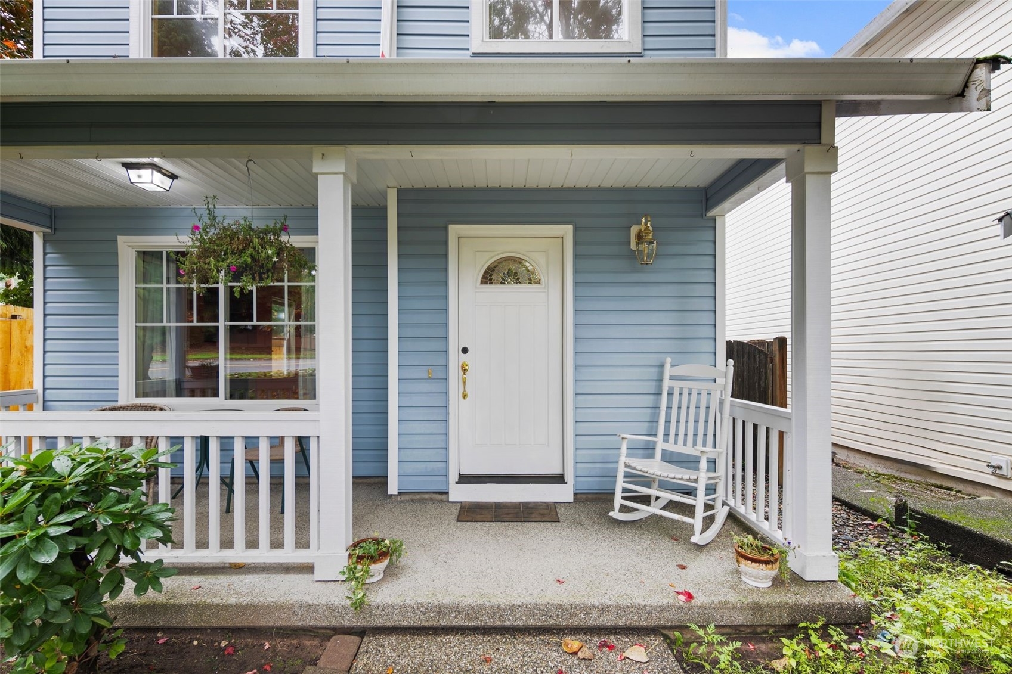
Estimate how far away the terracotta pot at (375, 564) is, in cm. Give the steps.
Edge pixels: (357, 540), (381, 579)
True size ≈ 21.5 cm
Size in pixels = √((381 - 357)² + (579 - 540)²) = 46 px
Focal length ≈ 470 px
Distance = focal length · true size / size in pixels = 470 · 21.5 / 46 = 219.7 cm
